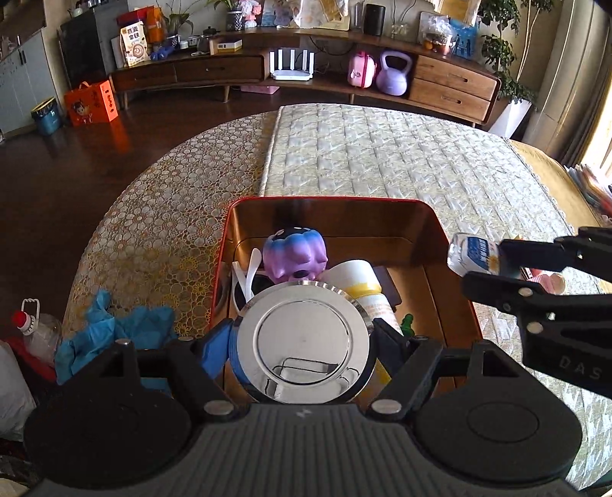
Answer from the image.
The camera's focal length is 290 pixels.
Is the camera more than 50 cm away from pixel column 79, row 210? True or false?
true
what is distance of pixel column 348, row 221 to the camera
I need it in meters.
0.268 m
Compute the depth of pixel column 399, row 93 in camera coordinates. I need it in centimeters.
138.0 cm
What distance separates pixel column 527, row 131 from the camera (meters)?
1.356 m
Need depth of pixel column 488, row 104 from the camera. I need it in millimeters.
1256 mm
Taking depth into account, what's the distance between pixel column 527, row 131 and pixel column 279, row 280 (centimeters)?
209.2 cm
